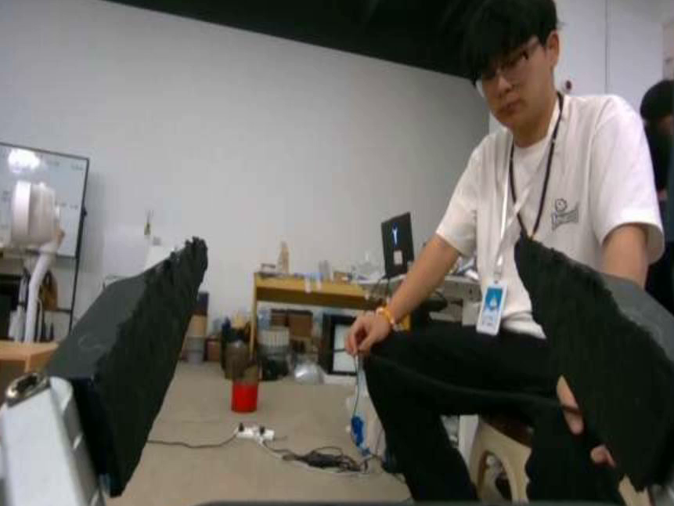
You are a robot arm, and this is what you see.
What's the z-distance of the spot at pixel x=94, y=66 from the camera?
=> 4.52 metres
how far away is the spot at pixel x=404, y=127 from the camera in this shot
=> 5.38 metres
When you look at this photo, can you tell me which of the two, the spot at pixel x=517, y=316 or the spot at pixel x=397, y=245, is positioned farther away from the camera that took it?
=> The spot at pixel x=397, y=245
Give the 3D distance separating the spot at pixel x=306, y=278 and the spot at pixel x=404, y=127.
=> 2.41 metres
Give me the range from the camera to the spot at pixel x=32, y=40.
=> 4.38 metres
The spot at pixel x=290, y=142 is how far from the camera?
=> 5.01 metres
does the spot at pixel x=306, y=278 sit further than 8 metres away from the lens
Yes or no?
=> No
